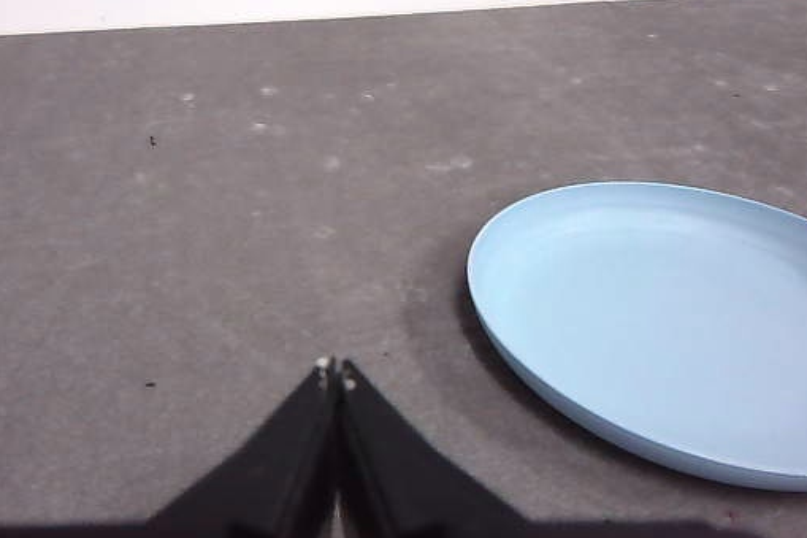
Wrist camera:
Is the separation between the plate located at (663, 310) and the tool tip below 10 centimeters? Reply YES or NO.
NO.
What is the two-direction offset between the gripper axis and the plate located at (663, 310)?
Right 15.4 centimeters / down 7.9 centimeters.
